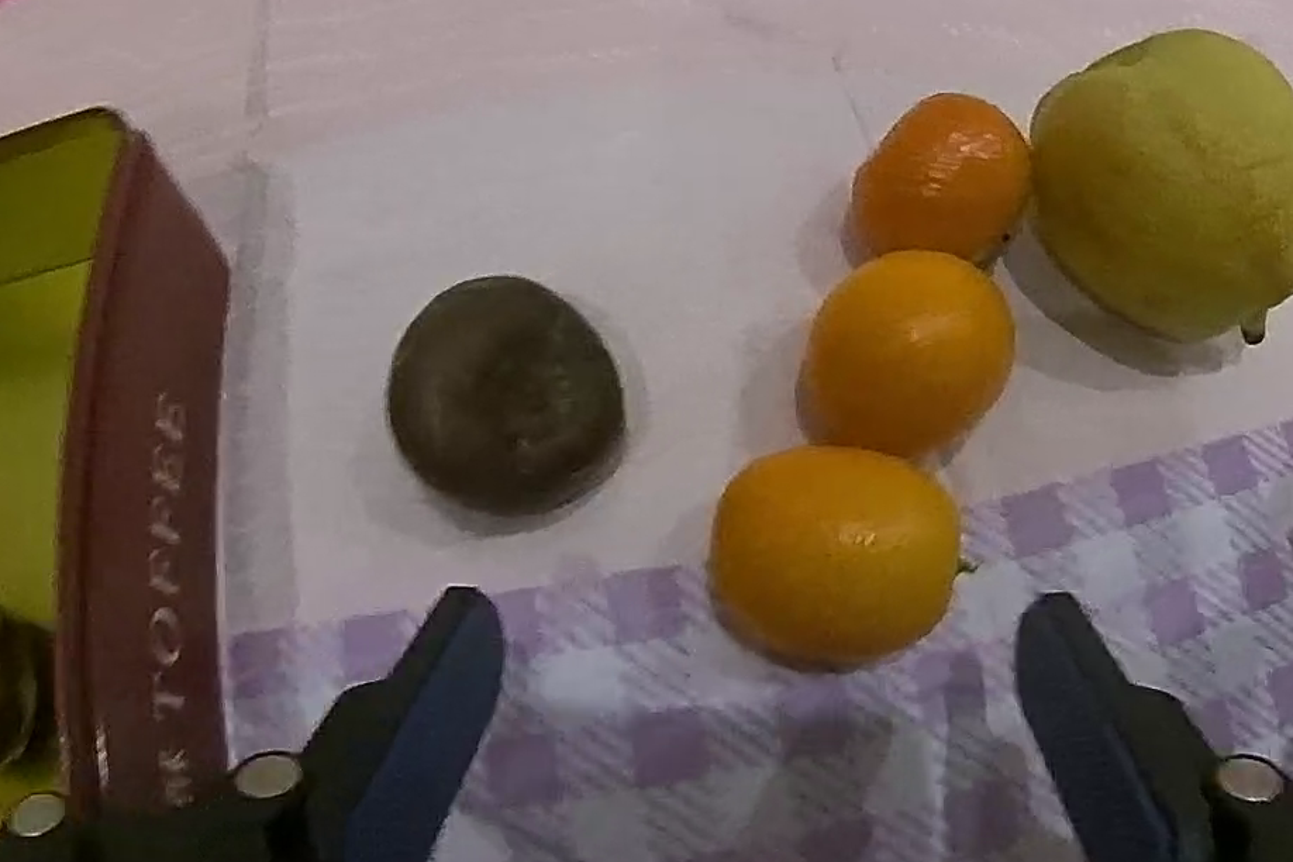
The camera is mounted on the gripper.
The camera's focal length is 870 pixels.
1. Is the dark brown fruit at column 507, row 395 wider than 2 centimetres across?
yes
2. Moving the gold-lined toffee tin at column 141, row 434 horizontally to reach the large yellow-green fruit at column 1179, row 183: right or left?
right
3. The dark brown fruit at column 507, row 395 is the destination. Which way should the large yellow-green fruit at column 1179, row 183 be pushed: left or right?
left
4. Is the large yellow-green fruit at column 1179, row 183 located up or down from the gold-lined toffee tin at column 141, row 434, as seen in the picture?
up
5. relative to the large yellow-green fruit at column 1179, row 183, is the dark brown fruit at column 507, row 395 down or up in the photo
down
